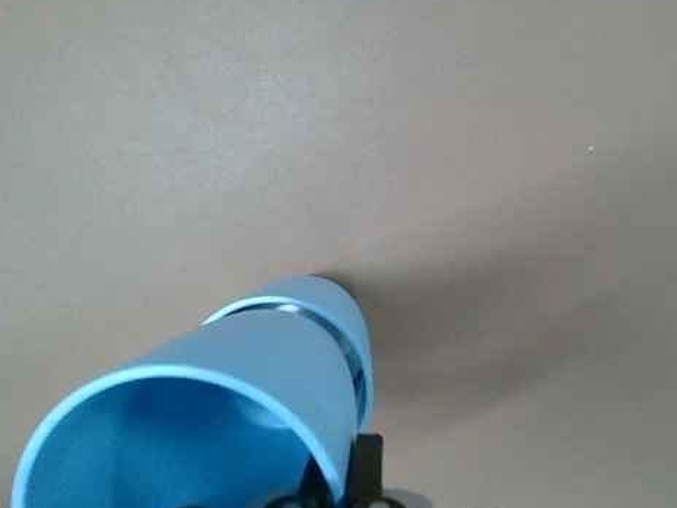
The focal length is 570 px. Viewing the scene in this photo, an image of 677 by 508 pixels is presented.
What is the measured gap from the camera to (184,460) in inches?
7.92

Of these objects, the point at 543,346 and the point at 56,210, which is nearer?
the point at 543,346

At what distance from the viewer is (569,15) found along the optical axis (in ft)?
0.971

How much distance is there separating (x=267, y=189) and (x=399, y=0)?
0.414ft

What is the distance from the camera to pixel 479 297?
0.324 meters

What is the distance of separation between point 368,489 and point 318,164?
223 millimetres

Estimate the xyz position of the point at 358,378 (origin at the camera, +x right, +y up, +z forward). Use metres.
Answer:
(0.009, -0.056, 0.251)

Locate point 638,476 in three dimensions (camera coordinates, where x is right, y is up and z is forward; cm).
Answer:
(18.4, -13.7, 32.8)

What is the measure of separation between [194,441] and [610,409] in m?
0.246

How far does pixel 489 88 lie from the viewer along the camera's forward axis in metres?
0.306

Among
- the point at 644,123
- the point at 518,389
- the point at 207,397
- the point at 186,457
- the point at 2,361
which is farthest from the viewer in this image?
the point at 2,361

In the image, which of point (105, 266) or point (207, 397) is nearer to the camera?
point (207, 397)

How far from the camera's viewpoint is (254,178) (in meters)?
0.329

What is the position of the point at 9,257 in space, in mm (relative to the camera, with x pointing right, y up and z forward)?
(-195, -2, 353)

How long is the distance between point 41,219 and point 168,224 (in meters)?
0.076

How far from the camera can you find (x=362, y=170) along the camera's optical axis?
0.321 meters

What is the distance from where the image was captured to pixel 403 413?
0.340 meters

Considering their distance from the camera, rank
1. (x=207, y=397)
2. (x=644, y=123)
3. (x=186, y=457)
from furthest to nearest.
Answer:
(x=644, y=123)
(x=207, y=397)
(x=186, y=457)

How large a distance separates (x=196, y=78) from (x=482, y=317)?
0.697 feet

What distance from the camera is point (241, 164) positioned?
12.95 inches

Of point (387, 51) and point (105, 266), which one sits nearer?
point (387, 51)

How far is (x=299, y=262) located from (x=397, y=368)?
86mm

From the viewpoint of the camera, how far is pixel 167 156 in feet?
1.093
